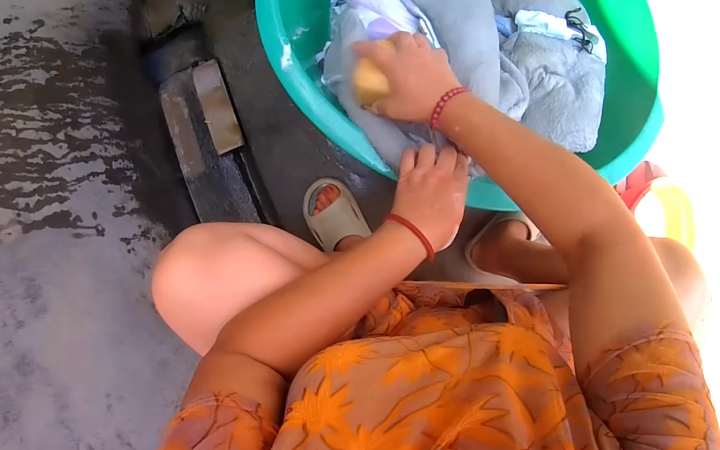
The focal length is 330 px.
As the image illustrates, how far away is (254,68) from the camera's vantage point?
25.72 inches

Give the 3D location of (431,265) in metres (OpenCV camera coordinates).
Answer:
(0.149, 0.082, 0.676)

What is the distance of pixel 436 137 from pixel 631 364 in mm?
362

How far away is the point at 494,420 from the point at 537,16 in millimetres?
599

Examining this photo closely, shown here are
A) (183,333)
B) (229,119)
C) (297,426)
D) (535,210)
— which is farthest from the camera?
(229,119)

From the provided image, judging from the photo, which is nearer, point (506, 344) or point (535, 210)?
point (506, 344)

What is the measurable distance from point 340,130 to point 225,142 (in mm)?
336

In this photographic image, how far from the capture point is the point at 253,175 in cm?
71.4

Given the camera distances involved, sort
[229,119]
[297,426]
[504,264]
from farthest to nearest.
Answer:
[229,119] > [504,264] > [297,426]

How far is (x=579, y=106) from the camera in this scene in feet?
1.376

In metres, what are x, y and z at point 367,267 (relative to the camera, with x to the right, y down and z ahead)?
(0.007, 0.042, 0.323)

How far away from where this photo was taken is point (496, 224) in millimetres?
622

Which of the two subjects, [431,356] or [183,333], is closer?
[431,356]

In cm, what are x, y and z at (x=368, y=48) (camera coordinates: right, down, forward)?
(0.9, -22.2, 37.1)

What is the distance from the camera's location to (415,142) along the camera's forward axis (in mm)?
446

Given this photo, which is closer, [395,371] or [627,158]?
[395,371]

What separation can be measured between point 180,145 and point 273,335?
0.602 metres

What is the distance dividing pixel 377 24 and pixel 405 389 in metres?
0.462

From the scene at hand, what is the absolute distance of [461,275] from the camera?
72.7 cm

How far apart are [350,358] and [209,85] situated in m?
0.654

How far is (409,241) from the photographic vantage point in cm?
33.6

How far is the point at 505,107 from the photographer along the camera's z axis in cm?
44.5

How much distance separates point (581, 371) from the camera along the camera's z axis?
18.3cm
